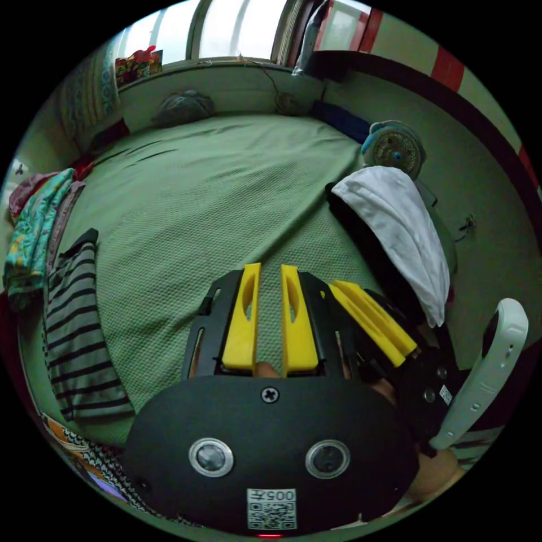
Depth order question: does the surface at x=360, y=148 come after the surface at x=403, y=223 going away from the camera? (yes/no)
=> yes
how far away is the surface at x=229, y=172 from the camera in this shot
(Unit: centimetres)
=> I'd estimate 43.3 cm.
Could you check if the surface at x=261, y=149 is closer to the camera than 30 cm? (yes/no)
=> no
From the camera, how far is the surface at x=224, y=409, in centimetres?
=> I'd estimate 4.2 cm.
Is the surface at x=385, y=206 out past 50 cm from the camera? (yes/no)
=> no
How far into the scene is the surface at x=175, y=301, counting from the camera, in centimetres?
=> I'd say 26.4 cm.
The surface at x=229, y=172 to the surface at x=175, y=301, how far, in centimetres?
=> I get 41.6 cm.
